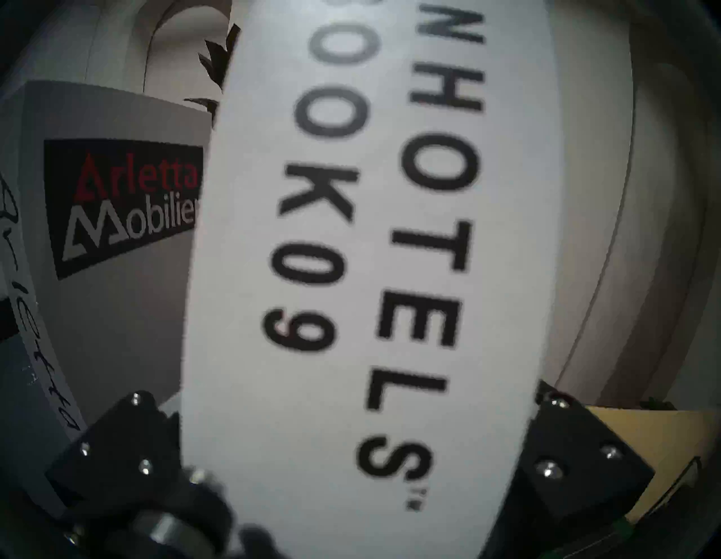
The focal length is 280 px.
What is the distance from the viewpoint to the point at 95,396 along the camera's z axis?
0.439ft

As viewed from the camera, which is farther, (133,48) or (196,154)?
(133,48)

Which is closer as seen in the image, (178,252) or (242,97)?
(242,97)

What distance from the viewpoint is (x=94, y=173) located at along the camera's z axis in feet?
0.393

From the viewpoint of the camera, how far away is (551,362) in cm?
117.3

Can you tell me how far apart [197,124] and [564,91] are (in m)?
1.274

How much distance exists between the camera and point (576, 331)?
3.592ft

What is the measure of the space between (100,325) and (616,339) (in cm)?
193.0

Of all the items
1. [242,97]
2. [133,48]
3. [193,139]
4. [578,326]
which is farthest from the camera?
[133,48]

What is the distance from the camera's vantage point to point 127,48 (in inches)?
46.03

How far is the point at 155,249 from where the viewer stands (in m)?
0.183

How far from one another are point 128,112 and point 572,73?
1.369 metres

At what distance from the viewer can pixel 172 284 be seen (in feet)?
0.676

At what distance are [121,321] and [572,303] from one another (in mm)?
1438

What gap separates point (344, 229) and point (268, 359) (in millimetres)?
29

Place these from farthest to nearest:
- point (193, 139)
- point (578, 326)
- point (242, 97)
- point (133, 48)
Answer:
point (133, 48), point (578, 326), point (193, 139), point (242, 97)

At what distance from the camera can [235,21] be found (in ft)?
3.356

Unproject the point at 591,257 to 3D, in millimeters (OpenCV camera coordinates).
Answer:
(990, -84, 1003)

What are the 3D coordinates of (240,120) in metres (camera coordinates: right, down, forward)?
(-0.023, -0.032, 0.052)

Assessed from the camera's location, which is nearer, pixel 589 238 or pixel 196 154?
pixel 196 154

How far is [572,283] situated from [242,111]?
4.539 feet

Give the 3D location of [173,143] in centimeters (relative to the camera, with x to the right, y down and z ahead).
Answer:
(-13.0, -9.6, 17.9)

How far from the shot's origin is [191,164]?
0.674 ft
